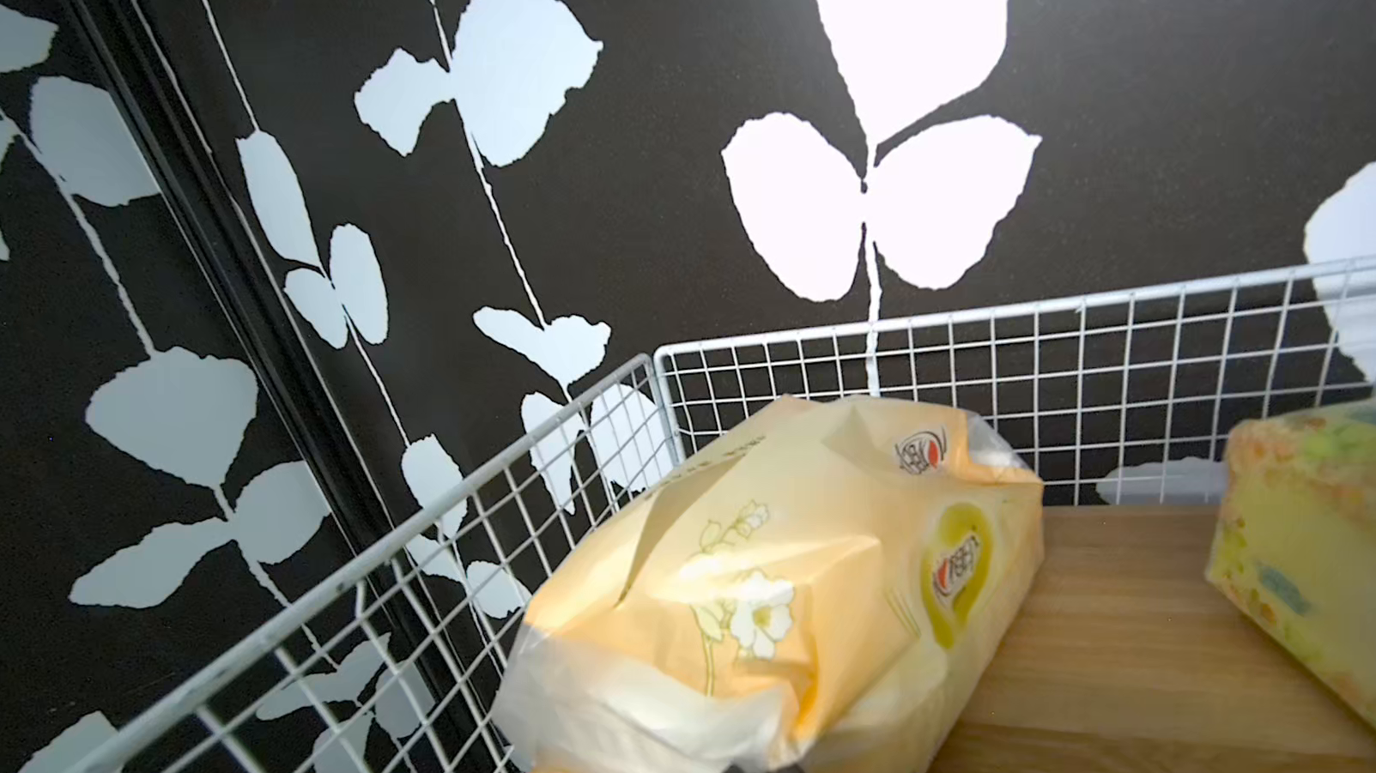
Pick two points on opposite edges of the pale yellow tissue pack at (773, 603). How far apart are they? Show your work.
Actual size: about 8.9 cm
Edges: (616, 515), (961, 708)
Apparent size = sqrt((961 - 616)^2 + (708 - 515)^2) = 395 px
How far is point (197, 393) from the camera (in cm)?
46.4
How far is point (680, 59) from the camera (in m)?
0.270
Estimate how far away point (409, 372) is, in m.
0.460
